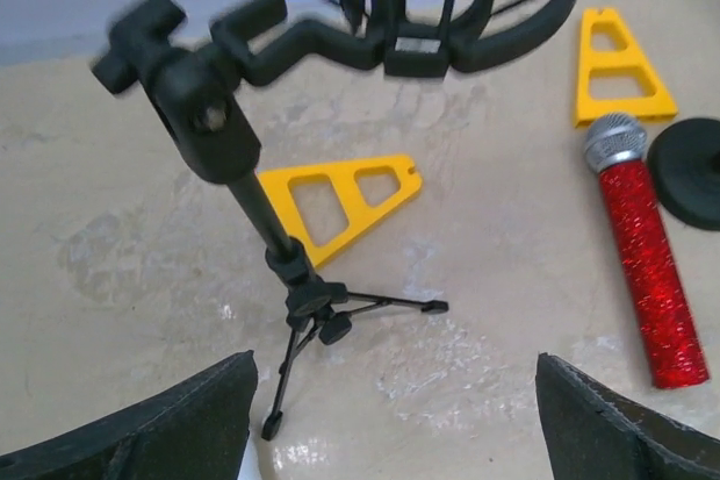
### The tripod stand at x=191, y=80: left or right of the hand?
Left, as far as I can tell.

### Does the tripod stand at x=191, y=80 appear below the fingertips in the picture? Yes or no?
No.

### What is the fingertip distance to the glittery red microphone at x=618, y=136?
Close to 33.9 centimeters.

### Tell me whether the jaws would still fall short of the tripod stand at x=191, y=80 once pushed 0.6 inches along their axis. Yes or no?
yes

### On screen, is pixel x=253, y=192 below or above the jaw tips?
In the image, pixel x=253, y=192 is above the jaw tips.

